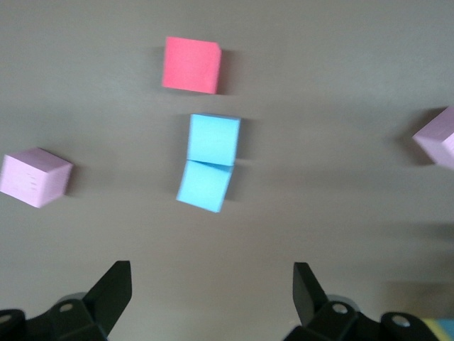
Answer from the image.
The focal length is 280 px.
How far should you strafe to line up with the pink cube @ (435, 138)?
right by 27.9 cm
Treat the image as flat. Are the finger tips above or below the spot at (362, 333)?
above
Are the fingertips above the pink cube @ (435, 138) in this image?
no
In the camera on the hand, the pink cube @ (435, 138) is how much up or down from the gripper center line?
up by 9.1 cm
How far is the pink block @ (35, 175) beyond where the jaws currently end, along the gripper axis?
23.2 cm
